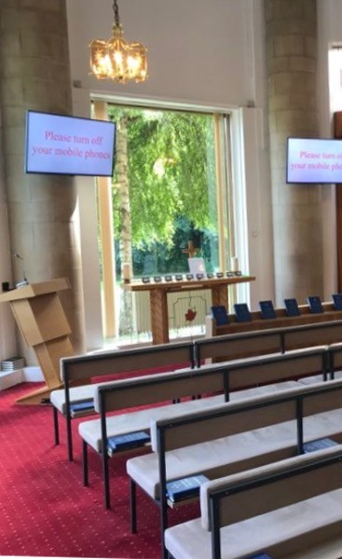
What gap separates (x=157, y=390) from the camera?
254 cm

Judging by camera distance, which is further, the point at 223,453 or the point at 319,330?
the point at 319,330

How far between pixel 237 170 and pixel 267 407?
534 centimetres

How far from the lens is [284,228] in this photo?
7004mm

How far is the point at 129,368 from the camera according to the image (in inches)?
122

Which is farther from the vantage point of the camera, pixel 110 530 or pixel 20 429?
pixel 20 429

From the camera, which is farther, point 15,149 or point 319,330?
point 15,149

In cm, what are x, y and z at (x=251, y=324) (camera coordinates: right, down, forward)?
(72, 40, 462)

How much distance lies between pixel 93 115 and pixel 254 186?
2.36 m

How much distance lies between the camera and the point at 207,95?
6.65 m

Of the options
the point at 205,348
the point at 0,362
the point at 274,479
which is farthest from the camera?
the point at 0,362

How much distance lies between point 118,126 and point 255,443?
16.2 feet

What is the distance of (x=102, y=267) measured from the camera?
6.28 metres

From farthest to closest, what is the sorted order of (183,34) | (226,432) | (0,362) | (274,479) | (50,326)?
(183,34) > (0,362) > (50,326) > (226,432) > (274,479)

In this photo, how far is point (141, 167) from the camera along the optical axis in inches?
260

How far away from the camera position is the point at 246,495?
4.82 ft

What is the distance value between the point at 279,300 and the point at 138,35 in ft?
12.6

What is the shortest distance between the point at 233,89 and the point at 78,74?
2.16 meters

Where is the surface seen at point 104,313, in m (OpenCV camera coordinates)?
(-0.81, 0.42, 6.36)

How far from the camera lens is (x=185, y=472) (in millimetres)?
2127

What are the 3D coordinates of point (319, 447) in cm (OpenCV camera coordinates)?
(67, 76, 233)

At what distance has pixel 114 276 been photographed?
637cm

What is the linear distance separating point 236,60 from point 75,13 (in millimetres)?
2221
